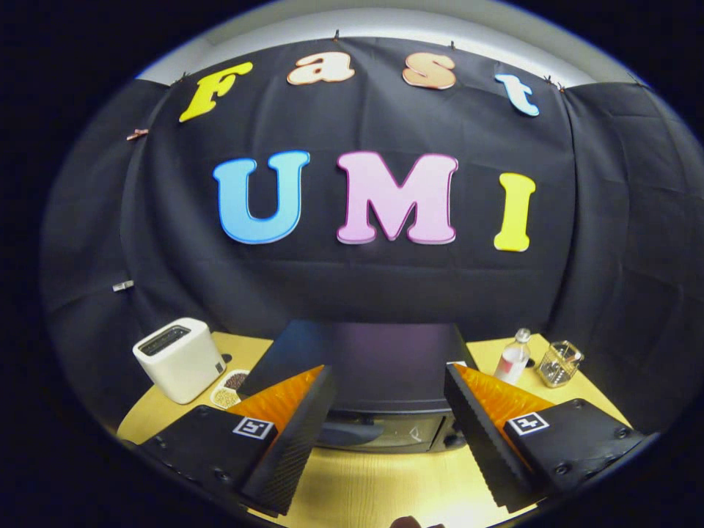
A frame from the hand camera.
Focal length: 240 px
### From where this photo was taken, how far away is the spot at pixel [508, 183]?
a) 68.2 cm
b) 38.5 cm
a

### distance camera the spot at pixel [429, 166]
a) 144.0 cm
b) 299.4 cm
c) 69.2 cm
c

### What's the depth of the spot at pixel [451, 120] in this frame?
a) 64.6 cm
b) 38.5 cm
a

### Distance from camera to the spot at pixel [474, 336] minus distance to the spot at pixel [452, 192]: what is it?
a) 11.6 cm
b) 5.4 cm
a

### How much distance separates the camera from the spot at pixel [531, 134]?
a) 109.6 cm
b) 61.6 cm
b

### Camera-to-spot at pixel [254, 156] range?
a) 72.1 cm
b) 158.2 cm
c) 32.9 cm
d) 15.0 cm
a

